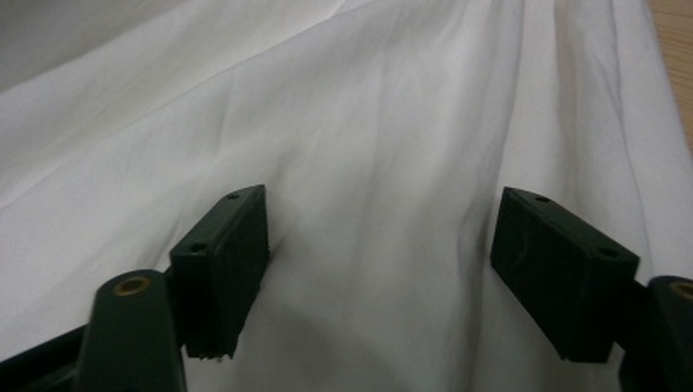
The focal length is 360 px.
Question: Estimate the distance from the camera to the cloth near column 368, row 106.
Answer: 15.5 cm

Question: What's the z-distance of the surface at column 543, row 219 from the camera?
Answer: 8.1 cm

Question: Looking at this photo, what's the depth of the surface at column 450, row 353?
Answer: 9.3 cm

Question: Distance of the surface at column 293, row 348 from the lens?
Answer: 9.5 cm

